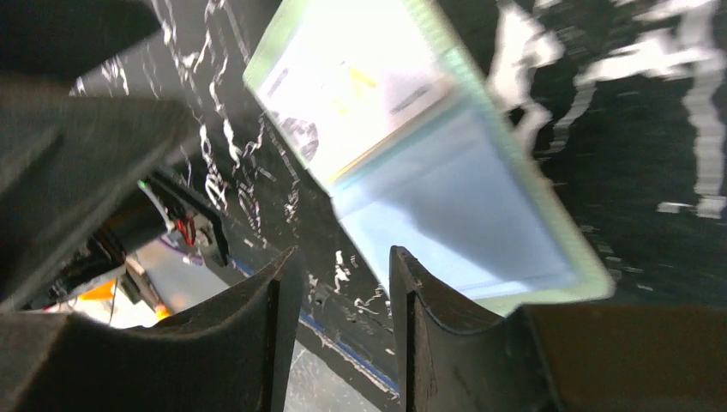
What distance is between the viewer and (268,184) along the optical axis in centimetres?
24.3

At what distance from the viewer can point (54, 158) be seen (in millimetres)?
102

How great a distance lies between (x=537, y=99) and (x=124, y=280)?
3.162ft

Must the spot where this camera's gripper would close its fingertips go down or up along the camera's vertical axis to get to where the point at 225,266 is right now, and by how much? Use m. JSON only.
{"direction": "down", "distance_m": 0.041}

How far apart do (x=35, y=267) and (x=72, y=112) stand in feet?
0.153

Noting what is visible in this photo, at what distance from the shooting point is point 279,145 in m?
0.212

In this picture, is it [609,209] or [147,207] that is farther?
[147,207]

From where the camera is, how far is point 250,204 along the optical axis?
0.904ft

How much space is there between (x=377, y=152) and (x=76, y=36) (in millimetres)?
136

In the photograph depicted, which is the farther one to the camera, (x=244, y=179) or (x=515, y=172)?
(x=244, y=179)

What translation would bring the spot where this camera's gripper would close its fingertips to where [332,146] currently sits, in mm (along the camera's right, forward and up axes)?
(-8, 30, 48)

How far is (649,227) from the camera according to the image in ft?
0.369

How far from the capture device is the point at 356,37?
140mm

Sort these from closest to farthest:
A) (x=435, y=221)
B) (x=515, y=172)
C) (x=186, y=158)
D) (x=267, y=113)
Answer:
(x=515, y=172), (x=435, y=221), (x=267, y=113), (x=186, y=158)

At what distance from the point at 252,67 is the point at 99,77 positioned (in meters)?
0.242

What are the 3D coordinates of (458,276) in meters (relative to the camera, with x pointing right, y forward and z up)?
(0.044, 0.173, -0.031)

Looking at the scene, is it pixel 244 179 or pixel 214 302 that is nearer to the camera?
pixel 214 302

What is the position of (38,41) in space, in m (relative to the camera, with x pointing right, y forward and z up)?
(-0.133, 0.150, 0.069)

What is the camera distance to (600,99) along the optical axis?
4.06 inches

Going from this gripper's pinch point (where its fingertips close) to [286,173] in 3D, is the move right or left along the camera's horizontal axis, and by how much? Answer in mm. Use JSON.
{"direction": "left", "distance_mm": 38}

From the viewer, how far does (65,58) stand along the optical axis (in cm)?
15.8

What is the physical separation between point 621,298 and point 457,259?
6.2 cm

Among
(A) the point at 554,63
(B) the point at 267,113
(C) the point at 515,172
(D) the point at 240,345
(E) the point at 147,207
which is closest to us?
(D) the point at 240,345

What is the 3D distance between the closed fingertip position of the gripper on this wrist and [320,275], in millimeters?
122

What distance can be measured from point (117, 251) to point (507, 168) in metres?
0.351

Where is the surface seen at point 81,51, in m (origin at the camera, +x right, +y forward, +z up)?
(-0.122, 0.159, 0.069)

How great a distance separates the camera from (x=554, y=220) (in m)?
0.131
